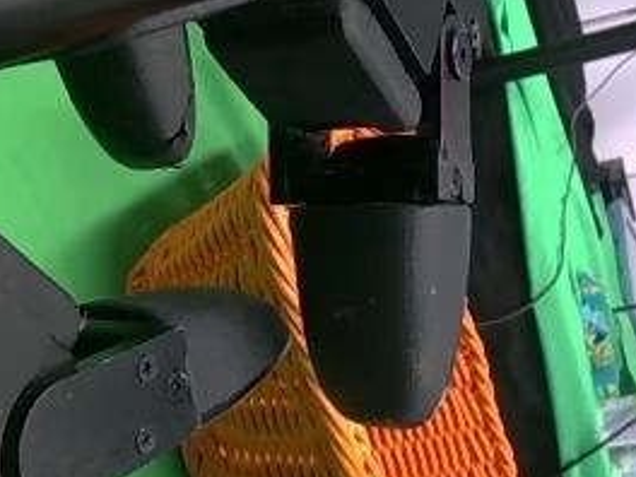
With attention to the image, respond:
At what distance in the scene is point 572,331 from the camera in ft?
3.155

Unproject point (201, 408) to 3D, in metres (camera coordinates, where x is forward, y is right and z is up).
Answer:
(0.143, -0.017, -0.025)

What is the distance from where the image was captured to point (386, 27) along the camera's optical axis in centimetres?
14.6

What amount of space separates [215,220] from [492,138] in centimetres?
57.9

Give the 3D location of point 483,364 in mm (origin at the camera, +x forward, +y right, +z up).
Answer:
(488, 85, -65)

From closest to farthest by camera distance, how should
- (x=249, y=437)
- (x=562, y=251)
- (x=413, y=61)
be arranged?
(x=413, y=61) < (x=249, y=437) < (x=562, y=251)

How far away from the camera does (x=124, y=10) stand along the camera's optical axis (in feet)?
0.297

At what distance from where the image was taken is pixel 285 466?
1.107 feet

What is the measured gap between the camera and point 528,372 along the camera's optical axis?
0.952 m

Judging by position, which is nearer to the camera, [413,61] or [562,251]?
[413,61]

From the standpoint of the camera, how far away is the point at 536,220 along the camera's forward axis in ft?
3.001

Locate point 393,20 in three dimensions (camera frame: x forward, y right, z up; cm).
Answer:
(14.4, 1.2, 3.3)

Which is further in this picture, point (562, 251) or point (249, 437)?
point (562, 251)

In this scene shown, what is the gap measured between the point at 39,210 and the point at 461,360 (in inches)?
9.64

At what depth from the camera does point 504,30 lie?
0.880 m

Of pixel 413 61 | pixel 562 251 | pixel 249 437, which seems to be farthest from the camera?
pixel 562 251

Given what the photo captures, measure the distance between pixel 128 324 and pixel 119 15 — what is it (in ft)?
0.190

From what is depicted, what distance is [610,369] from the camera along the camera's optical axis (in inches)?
40.26

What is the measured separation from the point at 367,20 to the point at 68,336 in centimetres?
6.3

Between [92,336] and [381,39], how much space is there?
0.204 feet

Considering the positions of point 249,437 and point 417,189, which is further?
point 249,437

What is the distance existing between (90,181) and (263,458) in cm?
12.0

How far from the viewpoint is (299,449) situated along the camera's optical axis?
12.93 inches
